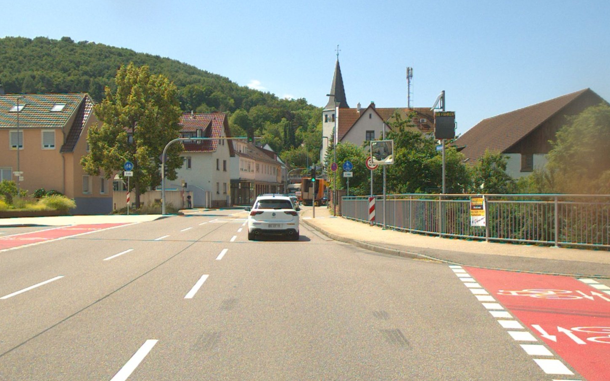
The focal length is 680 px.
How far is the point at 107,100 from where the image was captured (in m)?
50.8

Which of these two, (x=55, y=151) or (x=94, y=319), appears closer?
(x=94, y=319)

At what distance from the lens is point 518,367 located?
6.32 metres

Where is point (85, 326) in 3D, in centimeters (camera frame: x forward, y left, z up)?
(795, 258, -152)

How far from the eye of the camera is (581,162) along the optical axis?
44.8m

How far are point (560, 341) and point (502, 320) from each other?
121 cm

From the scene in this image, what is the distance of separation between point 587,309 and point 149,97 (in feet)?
150

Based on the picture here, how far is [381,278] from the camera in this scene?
41.7 ft

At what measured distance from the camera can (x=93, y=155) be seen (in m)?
49.0

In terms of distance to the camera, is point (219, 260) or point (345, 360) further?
point (219, 260)

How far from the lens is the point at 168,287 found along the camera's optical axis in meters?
11.5

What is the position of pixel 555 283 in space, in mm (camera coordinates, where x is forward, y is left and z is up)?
(12014, -4447, -1578)

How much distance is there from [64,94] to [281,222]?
41.7 meters

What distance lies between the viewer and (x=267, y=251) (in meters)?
18.3

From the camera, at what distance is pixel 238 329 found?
796 cm

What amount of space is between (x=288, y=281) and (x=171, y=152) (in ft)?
132

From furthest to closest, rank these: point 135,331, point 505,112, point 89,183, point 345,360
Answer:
1. point 505,112
2. point 89,183
3. point 135,331
4. point 345,360

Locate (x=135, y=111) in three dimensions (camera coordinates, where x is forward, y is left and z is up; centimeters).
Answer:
(5038, 1255, 562)

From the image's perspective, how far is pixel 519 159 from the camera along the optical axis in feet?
186

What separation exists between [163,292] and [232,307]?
1858mm

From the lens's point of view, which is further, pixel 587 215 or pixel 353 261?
pixel 587 215

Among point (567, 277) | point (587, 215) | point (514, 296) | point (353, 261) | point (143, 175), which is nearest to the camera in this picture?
point (514, 296)

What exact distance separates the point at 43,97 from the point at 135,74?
11.5m
